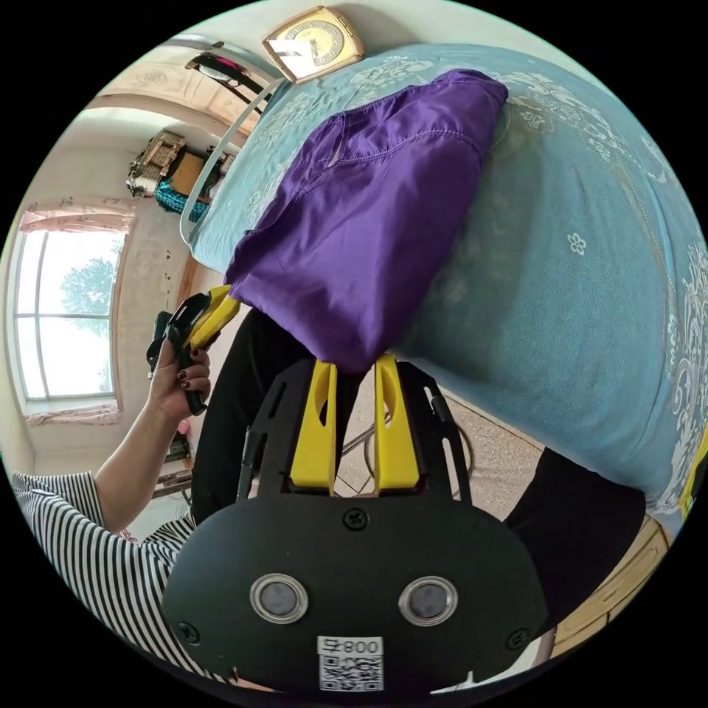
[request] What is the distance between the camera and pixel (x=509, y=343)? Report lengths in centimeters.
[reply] ~16.6cm.
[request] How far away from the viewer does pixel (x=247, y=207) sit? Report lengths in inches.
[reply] ~15.3in.
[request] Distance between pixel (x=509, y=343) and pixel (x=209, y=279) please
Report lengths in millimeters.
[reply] ~2840mm.
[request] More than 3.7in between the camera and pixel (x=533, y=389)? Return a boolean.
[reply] True
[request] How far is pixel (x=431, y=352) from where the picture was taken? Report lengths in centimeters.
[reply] ~20.9cm.
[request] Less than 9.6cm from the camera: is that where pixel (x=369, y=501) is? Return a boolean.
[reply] True
